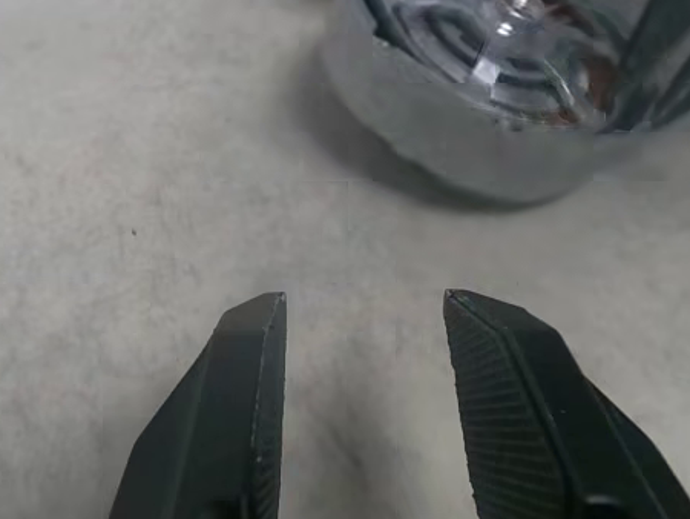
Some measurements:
**Question:** What's the range from the camera to the spot at (537, 413)?
**Answer:** about 71 mm

**Question:** What's the range from the camera to the spot at (486, 106)?
**Answer:** about 141 mm

**Question:** What's the range from the camera to the spot at (404, 17)?
**Answer:** about 156 mm

**Question:** What's the range from the camera to the spot at (686, 407)?
**Answer:** about 131 mm

**Question:** What's the range from the camera to the spot at (301, 300)?
**Answer:** about 138 mm

**Question:** What's the range from the camera to the spot at (377, 6)?
**Answer:** about 154 mm

